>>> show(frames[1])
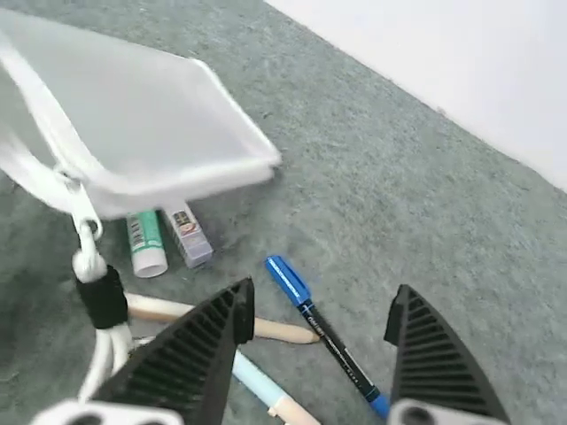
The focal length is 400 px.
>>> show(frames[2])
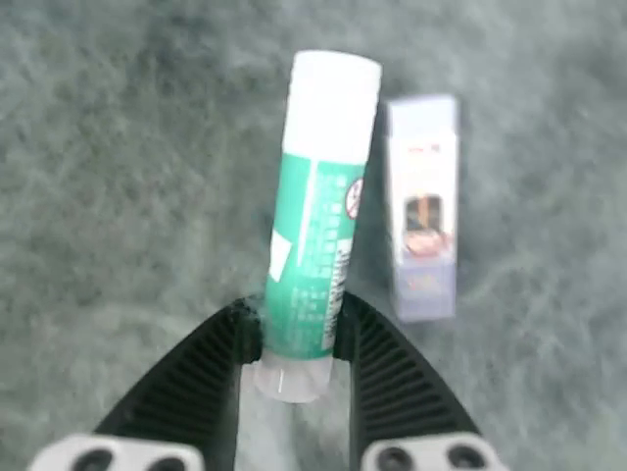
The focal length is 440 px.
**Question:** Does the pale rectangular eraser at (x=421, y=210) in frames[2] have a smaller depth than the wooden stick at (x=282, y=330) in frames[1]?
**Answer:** Yes.

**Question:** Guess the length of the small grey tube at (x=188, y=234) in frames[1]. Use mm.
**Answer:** 44

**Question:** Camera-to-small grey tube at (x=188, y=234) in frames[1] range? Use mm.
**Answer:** 271

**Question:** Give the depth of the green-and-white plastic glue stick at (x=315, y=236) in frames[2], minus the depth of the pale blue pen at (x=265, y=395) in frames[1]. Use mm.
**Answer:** -132

